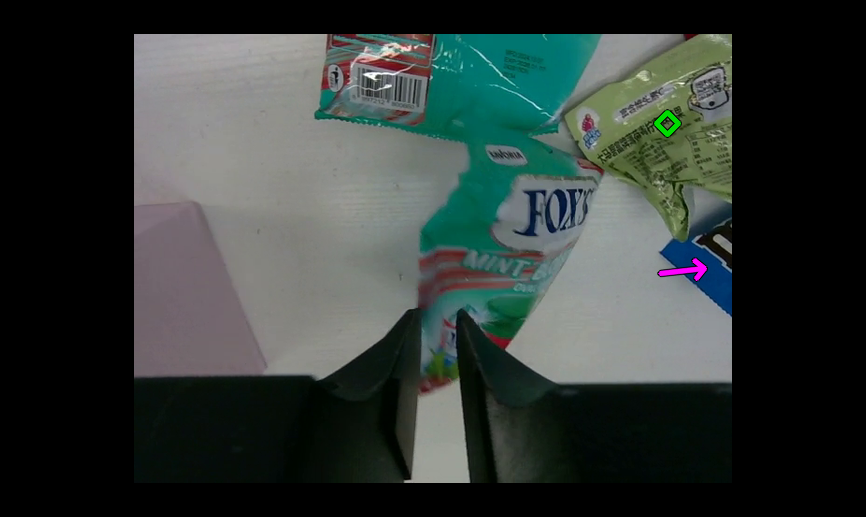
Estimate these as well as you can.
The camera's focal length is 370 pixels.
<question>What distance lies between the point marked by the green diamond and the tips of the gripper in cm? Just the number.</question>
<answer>16.3</answer>
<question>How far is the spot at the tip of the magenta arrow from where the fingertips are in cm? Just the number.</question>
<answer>18.3</answer>
